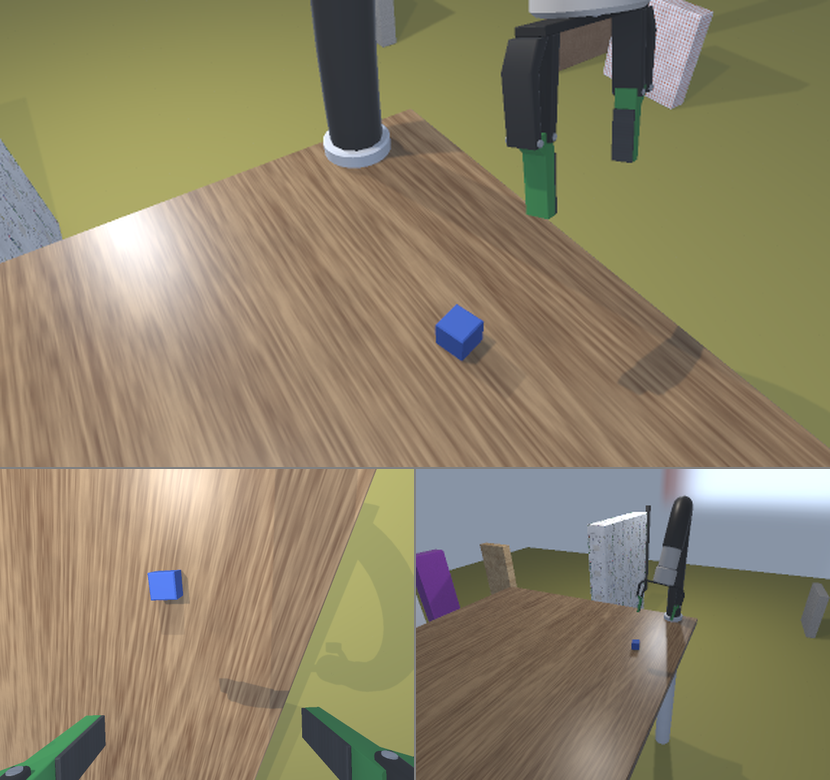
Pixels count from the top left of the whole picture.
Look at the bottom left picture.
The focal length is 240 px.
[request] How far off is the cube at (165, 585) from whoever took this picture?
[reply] 26.2 cm.
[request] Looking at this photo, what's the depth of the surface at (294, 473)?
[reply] 23.9 cm.
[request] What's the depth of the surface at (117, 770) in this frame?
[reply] 40.6 cm.
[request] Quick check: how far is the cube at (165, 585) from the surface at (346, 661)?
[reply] 116.1 cm.
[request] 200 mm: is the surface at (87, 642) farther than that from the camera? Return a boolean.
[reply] True
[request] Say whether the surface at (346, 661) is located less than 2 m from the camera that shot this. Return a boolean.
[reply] True
